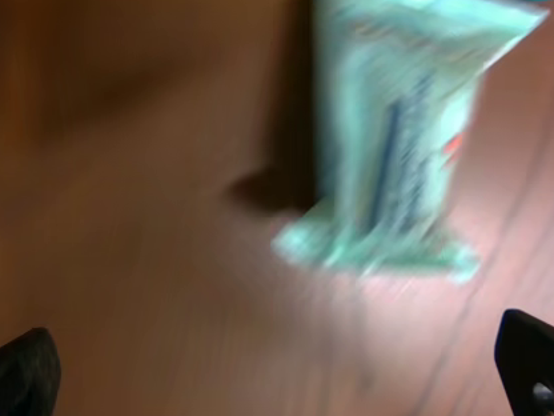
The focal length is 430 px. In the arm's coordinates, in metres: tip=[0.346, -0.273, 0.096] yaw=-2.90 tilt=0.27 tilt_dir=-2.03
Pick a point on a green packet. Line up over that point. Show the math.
Green packet: pixel (413, 32)
Spot straight below the gripper: (225, 225)
Offset right in the picture ~ 0.070 m
Offset up in the picture ~ 0.081 m
Picture right, in the arm's axes = (cos(yaw), sin(yaw)) = (cos(-2.90), sin(-2.90)) = (-0.971, -0.239)
Picture up, in the arm's axes = (-sin(yaw), cos(yaw)) = (0.239, -0.971)
Move = offset right * picture right + offset up * picture up = 0.070 * (-0.971, -0.239) + 0.081 * (0.239, -0.971) = (-0.049, -0.095) m
New position = tip + move = (0.346, -0.273) + (-0.049, -0.095) = (0.297, -0.368) m
Distance to move = sqrt((-0.049)**2 + (-0.095)**2) = 0.107 m
Lined up already (within 0.02 m)? 0.107 >= 0.02, so no
